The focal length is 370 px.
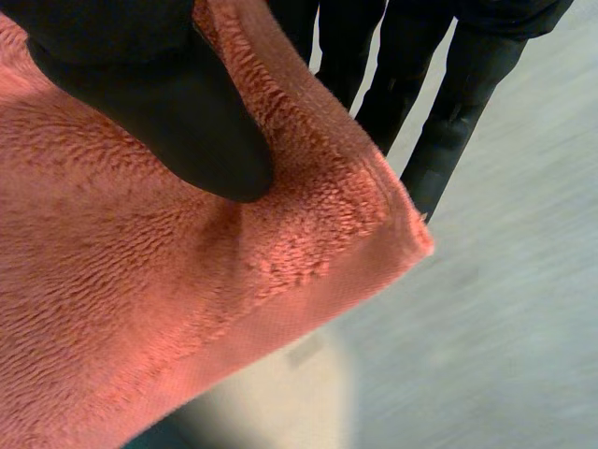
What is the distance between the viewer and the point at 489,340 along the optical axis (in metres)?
0.625

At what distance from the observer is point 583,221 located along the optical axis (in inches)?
21.42

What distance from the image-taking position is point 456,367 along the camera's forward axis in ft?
2.134

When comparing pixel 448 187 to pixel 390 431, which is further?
pixel 390 431

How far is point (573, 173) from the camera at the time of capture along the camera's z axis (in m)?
0.528

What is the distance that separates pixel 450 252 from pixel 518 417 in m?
0.345

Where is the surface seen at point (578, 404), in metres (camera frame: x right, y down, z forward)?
(0.487, 0.315, 0.629)

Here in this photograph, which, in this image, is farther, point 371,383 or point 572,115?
point 371,383

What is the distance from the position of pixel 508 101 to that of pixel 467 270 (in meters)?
0.263

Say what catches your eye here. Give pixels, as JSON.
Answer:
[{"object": "orange towel", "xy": [141, 310]}]

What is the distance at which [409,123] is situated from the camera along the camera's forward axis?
0.545 metres

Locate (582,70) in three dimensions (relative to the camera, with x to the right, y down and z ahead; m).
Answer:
(0.385, -0.203, 0.490)

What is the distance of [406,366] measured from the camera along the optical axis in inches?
26.31

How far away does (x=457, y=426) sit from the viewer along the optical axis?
68.6cm

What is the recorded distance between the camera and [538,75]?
1.640 ft

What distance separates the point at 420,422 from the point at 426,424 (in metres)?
0.011

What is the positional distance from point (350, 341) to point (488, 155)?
388 mm
